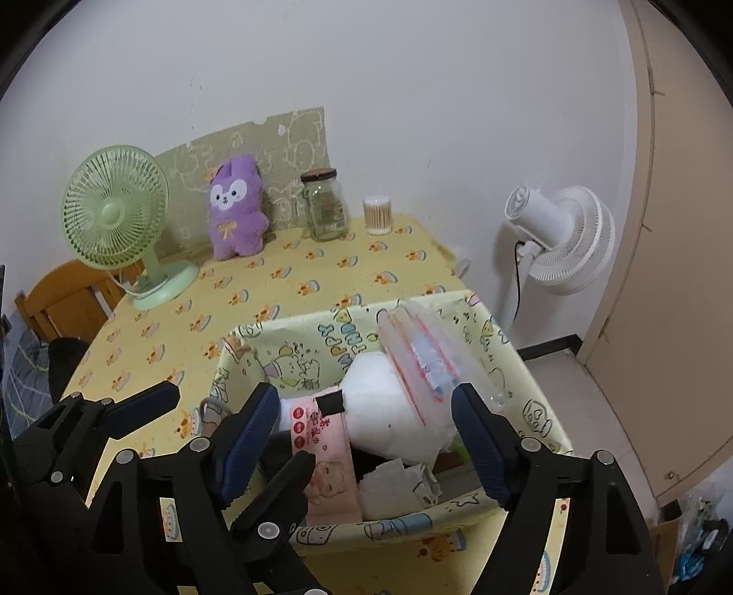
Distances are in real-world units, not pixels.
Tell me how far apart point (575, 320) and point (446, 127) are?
1017 mm

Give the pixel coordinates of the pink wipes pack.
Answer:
[328,461]

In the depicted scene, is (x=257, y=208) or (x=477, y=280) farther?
(x=477, y=280)

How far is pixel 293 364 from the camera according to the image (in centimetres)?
22.4

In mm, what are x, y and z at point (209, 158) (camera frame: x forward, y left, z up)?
(505, 355, 356)

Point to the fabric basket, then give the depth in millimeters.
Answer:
[527, 389], 139 millimeters

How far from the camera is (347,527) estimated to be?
0.308ft

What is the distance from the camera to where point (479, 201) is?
0.656m

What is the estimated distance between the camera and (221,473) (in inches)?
2.49

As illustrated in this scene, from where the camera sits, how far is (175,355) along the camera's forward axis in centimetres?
33.2

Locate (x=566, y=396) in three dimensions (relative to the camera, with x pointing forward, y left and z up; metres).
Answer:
(0.954, -0.877, -0.359)

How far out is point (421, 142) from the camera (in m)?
0.554

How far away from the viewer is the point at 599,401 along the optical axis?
88.2cm

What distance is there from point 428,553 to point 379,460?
0.288ft

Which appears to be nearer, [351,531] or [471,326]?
[351,531]

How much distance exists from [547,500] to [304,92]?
682mm

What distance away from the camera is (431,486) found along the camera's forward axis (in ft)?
0.424

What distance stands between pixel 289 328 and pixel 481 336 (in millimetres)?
140

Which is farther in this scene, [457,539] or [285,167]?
[285,167]
